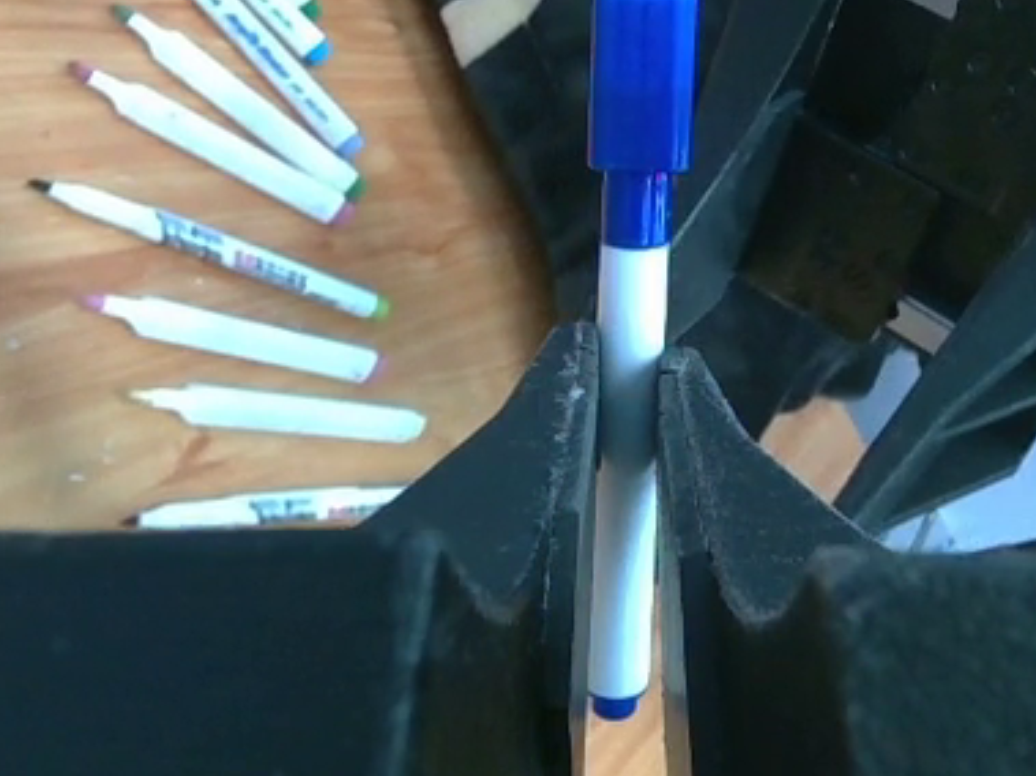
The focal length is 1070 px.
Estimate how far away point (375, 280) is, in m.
0.422
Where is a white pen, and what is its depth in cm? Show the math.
Location: (140, 102)
Edges: (68, 65), (346, 218)
Apparent size = √((346 - 68)² + (218 - 65)²) = 317 px
Real size ≈ 11.2 cm
Depth = focal length × real size / apparent size = 1070 × 11.2 / 317 = 37.8 cm
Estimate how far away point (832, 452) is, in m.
0.709
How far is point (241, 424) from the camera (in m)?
0.332
